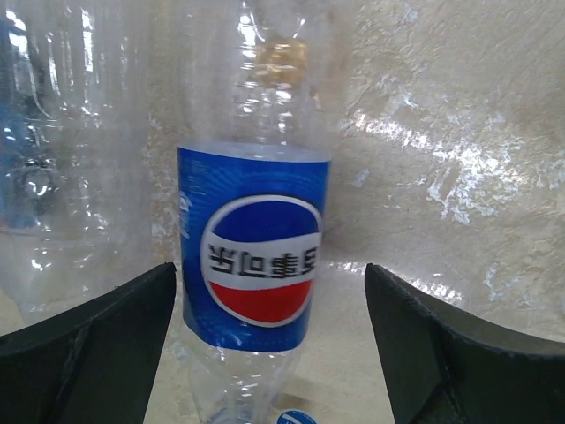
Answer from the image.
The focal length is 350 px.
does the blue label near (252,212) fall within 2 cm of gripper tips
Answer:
no
